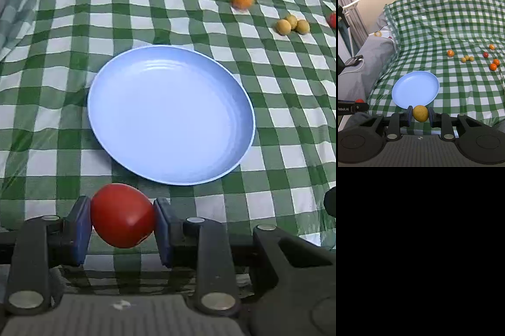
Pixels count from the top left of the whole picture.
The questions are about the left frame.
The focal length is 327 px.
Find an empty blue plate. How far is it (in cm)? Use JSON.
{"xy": [171, 113], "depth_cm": 38.1}
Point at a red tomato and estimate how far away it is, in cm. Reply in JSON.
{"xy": [123, 221], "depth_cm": 12.9}
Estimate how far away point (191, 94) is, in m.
0.397
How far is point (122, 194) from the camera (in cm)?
13.8
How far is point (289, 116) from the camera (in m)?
0.393
